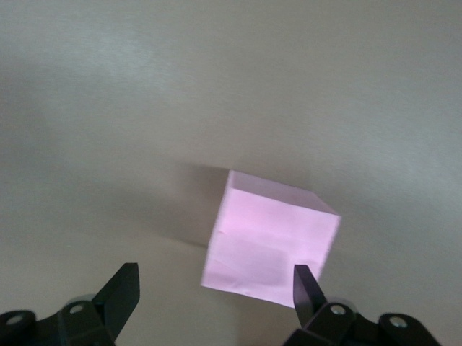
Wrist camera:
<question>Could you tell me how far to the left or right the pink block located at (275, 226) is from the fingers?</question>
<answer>The left/right displacement of the pink block located at (275, 226) relative to the tool tip is 33 millimeters right.</answer>
